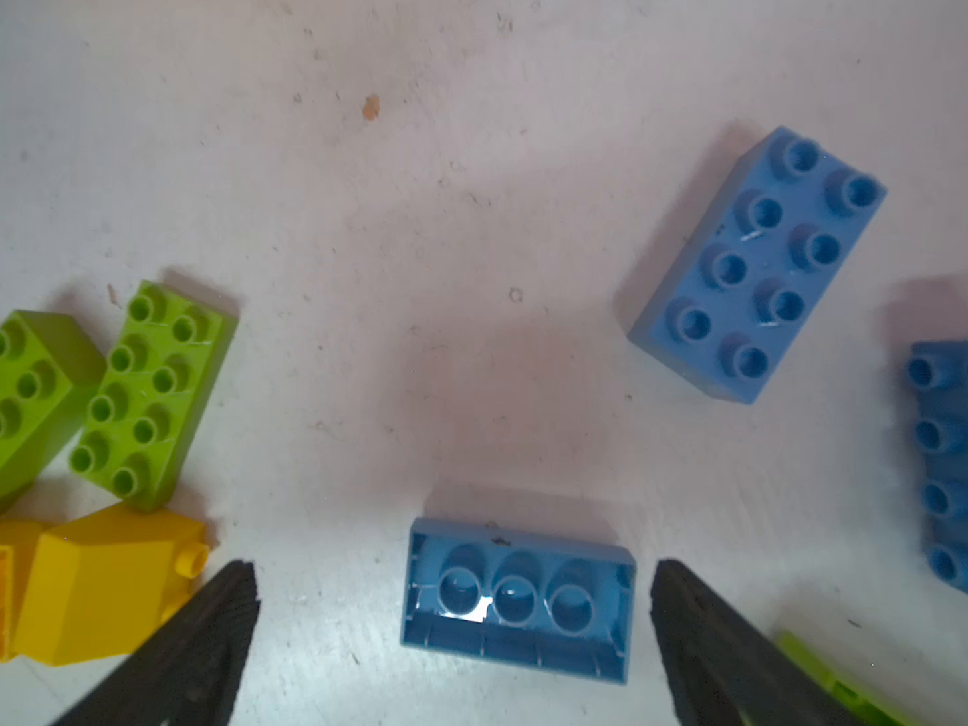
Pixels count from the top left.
Would the hand remain short of the upside-down blue brick at pixel (516, 600) following a 0.4 in forward move along its axis? Yes
State the lateral offset of the upside-down blue brick at pixel (516, 600) with respect to the gripper tips. Answer in inches. Leave out the unit. Positive means right. 0.8
